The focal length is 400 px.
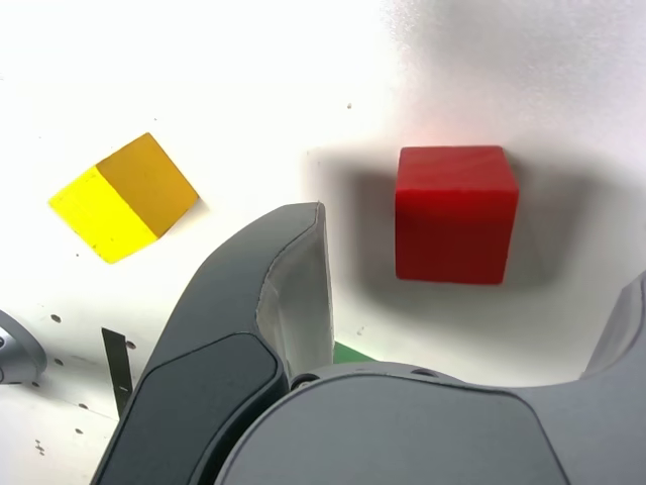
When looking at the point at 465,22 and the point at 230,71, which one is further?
the point at 230,71

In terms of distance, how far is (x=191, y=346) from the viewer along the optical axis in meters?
0.075

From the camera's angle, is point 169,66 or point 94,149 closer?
point 169,66

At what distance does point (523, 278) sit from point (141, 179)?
186mm

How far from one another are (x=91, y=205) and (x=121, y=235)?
0.059 feet

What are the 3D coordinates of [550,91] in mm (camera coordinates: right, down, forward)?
(84, -55, 142)

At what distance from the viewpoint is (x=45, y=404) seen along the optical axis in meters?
0.410

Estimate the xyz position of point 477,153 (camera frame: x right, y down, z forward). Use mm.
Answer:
(62, -35, 153)

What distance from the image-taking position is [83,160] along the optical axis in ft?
0.693

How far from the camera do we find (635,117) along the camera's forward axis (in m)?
0.141

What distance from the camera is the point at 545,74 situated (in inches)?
5.49

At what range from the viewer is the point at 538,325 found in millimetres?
203

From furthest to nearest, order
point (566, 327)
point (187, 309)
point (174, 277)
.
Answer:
point (174, 277), point (566, 327), point (187, 309)

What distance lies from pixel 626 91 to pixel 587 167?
0.029 metres

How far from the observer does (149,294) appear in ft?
0.864

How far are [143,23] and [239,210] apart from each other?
9.2cm

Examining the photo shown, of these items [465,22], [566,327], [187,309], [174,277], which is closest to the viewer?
[187,309]

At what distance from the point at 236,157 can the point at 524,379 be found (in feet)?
0.666

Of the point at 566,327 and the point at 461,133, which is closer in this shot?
the point at 461,133

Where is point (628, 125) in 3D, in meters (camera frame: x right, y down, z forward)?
(0.113, -0.043, 0.143)

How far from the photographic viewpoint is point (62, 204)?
6.95 inches

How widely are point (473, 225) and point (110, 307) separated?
257mm

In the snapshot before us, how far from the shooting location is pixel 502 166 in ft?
0.467
